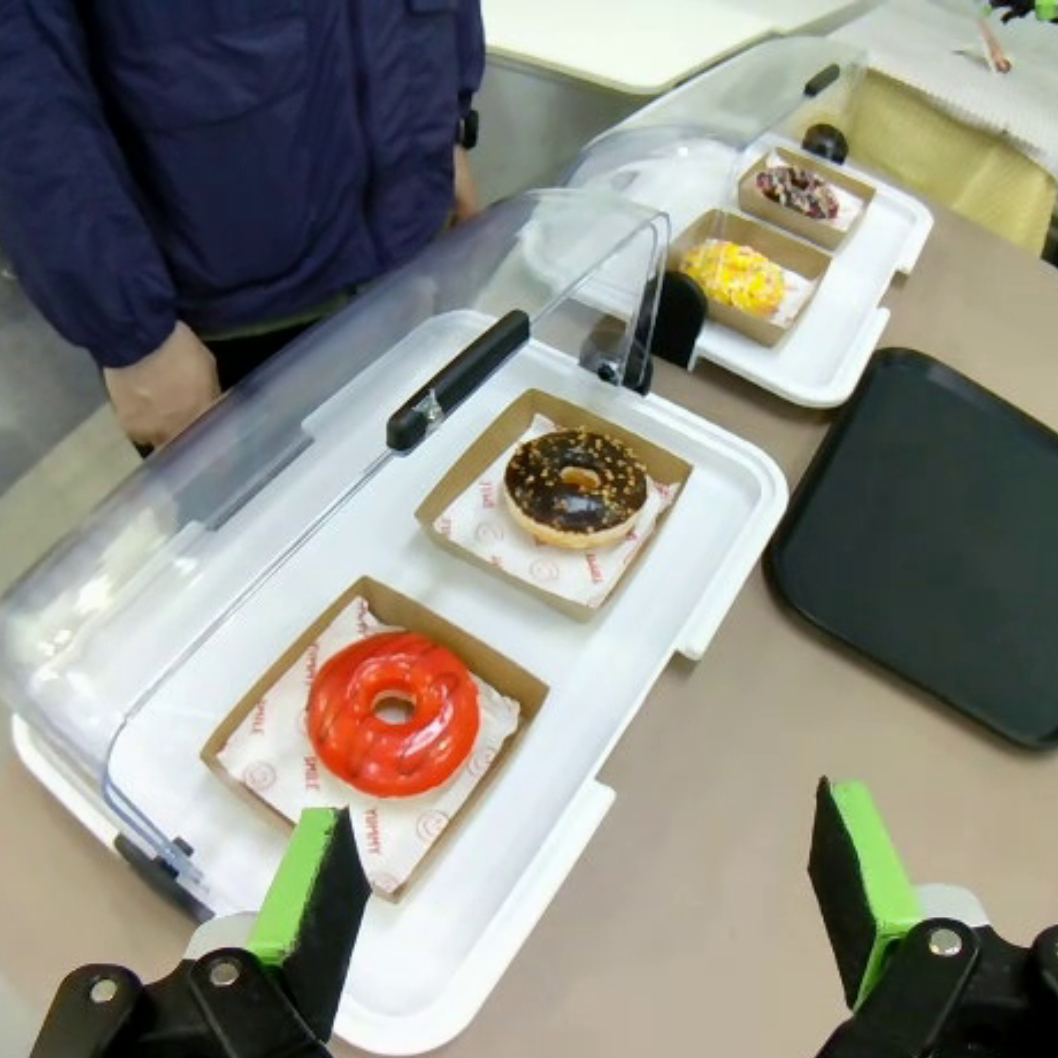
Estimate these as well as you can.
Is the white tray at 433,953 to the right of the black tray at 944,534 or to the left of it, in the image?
Left.

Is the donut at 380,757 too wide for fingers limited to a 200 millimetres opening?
No.

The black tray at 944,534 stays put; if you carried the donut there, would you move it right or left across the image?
Right.

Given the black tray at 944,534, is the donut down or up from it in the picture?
Down.

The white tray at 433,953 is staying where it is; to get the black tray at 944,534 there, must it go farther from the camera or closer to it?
Closer.

